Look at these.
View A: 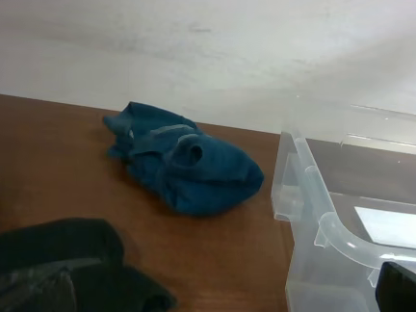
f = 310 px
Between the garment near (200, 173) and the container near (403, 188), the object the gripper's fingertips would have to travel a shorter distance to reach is the garment.
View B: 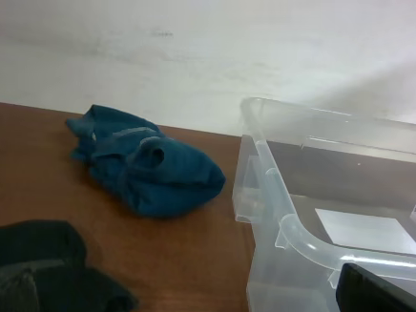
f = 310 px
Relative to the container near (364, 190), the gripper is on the left.
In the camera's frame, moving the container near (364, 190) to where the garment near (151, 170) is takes 29.9cm to the left, 2.9cm up and 9.7cm back.
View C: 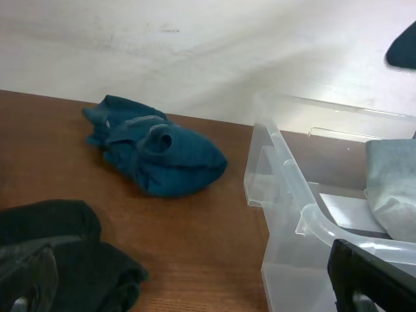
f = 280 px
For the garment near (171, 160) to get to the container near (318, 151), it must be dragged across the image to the right.
